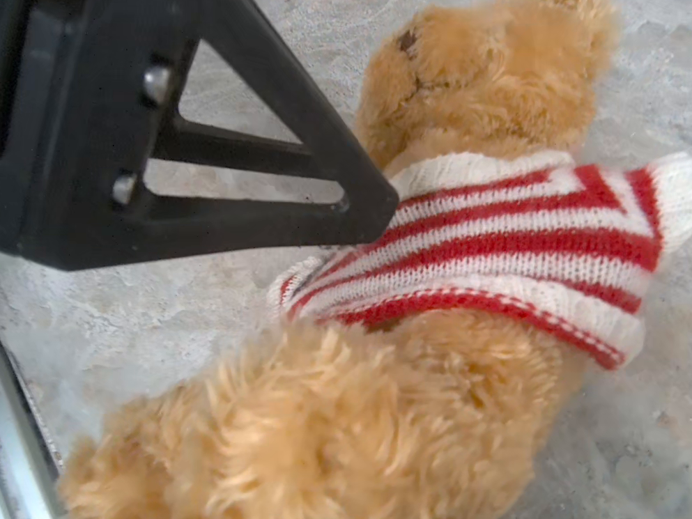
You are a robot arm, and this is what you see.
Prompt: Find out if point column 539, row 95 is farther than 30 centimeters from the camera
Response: No

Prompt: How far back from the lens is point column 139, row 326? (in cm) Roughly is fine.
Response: 28 centimeters

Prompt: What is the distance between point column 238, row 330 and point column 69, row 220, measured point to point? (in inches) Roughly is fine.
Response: 7 inches

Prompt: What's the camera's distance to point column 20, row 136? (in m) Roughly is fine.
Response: 0.10 meters

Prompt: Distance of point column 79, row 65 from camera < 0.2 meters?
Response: Yes

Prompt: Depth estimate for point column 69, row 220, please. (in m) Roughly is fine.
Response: 0.11 meters

